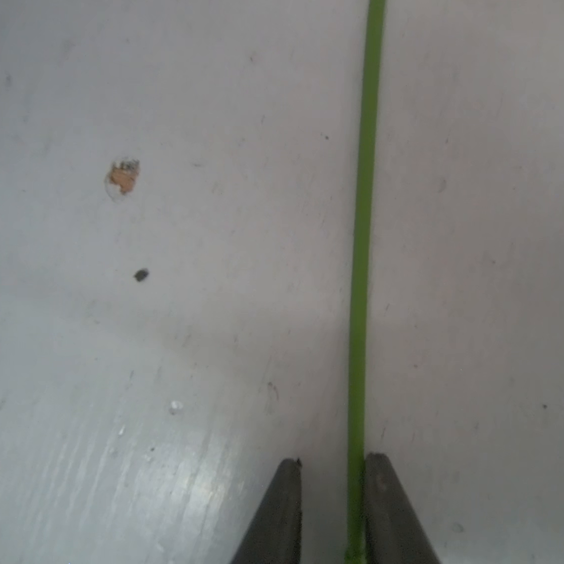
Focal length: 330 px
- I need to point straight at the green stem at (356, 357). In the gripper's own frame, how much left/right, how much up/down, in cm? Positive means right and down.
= (1.2, -2.5)
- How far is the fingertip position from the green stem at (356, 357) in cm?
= 3.2
